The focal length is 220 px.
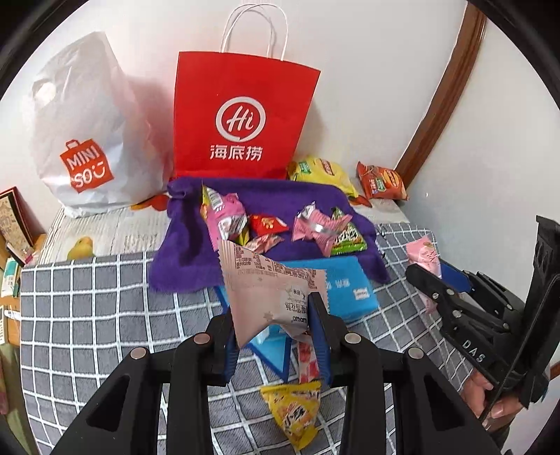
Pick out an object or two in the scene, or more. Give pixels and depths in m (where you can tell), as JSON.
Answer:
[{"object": "pale pink printed snack packet", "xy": [266, 287], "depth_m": 0.099}, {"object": "checked bedcover", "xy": [87, 315]}]

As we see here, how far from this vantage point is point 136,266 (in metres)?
0.258

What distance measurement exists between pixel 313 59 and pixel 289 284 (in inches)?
18.11

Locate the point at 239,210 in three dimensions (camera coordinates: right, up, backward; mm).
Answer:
(-52, 46, -300)

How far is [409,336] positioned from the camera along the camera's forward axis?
0.959 ft

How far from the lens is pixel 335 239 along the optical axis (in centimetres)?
36.1

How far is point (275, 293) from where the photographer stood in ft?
0.335

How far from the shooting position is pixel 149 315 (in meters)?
0.229

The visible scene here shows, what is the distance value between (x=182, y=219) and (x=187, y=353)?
0.847ft

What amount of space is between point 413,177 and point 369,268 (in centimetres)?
49.9

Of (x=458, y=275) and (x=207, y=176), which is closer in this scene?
(x=458, y=275)

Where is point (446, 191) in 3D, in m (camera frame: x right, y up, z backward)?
(0.534, 0.160, -0.503)

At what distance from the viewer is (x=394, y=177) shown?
0.590m

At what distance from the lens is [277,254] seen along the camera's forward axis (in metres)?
0.337

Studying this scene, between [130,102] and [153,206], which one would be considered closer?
[130,102]

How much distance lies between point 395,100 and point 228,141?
1.549ft

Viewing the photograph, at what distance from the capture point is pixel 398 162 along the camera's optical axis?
63.0 centimetres

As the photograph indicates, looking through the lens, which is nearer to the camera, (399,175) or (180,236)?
(180,236)
